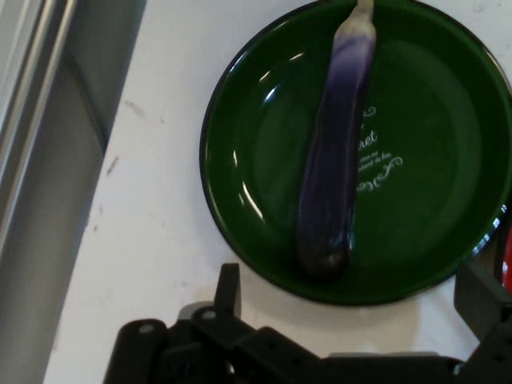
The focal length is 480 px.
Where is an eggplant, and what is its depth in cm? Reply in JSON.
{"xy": [324, 231], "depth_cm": 33.7}
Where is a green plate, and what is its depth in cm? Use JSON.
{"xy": [434, 187], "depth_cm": 35.6}
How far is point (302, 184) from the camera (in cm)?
35.6
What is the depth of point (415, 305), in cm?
34.9
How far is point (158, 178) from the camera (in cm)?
42.0
